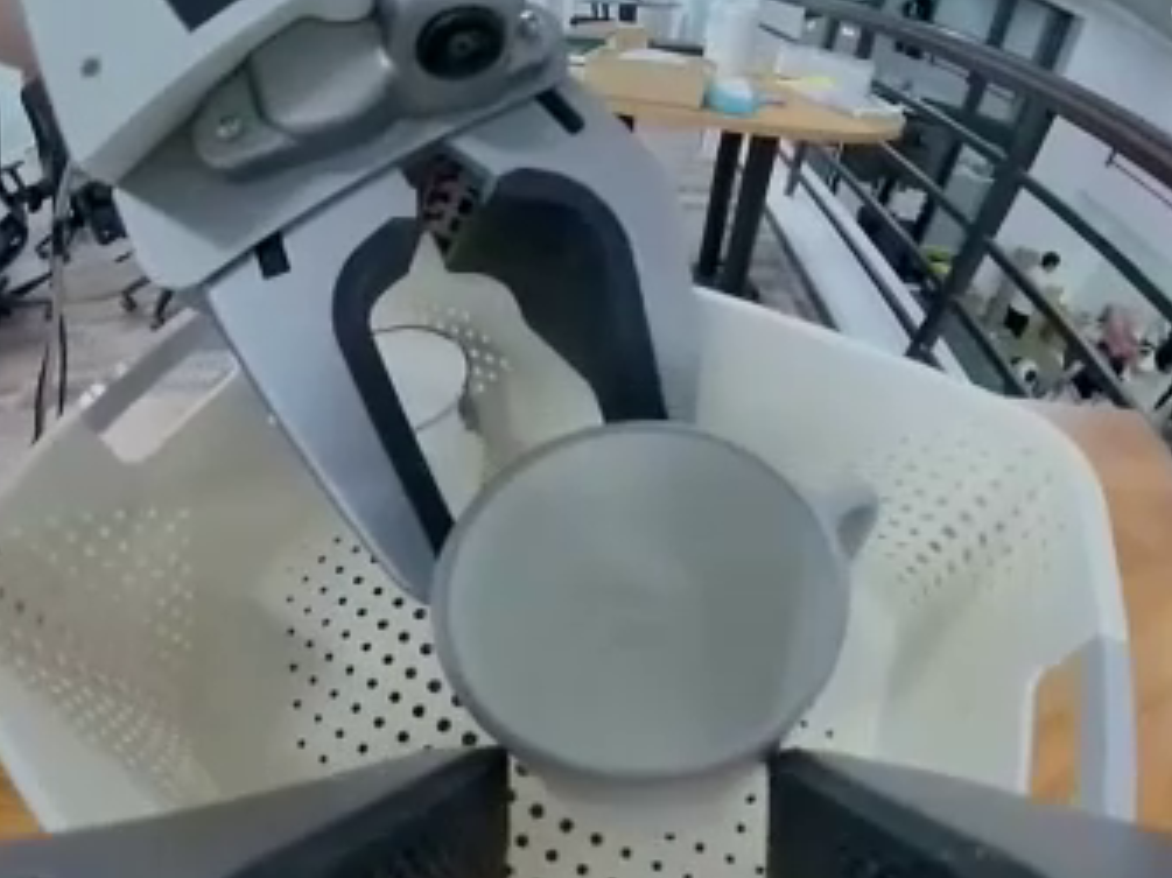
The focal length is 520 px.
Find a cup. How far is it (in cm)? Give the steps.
Location: (638, 599)
Endpoints: (452, 538), (827, 674)
Span in the image = sqrt((827 - 452)**2 + (674 - 538)**2) = 399 px
True span ~ 7.7 cm
Distance from the camera = focal length * true span / span in the image = 520 * 7.7 / 399 = 10.0 cm
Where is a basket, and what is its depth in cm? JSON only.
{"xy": [166, 624], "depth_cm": 19.8}
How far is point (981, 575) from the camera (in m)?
0.195
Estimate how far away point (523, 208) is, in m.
0.122
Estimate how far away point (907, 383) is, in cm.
18.8
